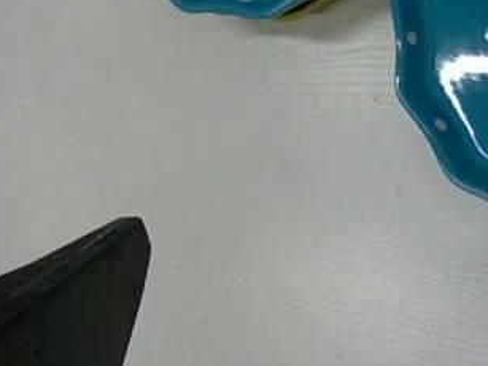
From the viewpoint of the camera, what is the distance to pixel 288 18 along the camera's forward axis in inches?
12.96

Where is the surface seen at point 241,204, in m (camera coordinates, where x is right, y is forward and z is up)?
(-0.001, 0.381, -0.012)

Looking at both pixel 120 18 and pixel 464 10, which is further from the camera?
pixel 120 18

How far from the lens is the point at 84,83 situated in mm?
446

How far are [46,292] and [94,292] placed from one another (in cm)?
1.9

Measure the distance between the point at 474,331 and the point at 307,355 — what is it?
0.099 metres

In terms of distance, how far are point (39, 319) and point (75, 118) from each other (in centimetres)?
36.4

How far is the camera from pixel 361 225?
0.340 meters

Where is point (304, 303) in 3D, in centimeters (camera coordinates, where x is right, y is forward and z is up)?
(3.5, 36.2, -6.8)

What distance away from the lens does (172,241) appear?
41.1cm

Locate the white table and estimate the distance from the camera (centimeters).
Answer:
(306, 178), 35.7 centimeters

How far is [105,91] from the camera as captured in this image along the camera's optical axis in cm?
43.5

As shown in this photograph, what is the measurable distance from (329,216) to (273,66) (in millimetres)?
93

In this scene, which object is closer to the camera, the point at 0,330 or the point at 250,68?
the point at 0,330

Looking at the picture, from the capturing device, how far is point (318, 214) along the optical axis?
0.353 m

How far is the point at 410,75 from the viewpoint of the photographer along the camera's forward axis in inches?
11.76

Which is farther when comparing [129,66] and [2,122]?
[2,122]

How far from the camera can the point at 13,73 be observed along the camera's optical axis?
0.484 meters
